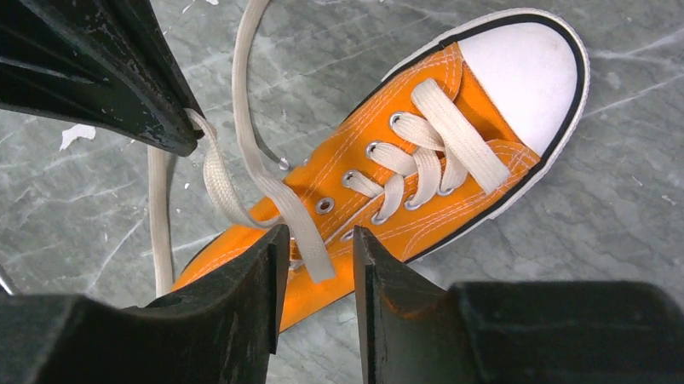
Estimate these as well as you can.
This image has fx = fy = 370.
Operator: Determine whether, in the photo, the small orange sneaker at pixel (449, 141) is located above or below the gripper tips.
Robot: above
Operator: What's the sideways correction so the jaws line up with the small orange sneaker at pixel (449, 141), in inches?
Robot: right 2.0 inches
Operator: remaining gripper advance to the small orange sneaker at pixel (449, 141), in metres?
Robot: 0.028 metres
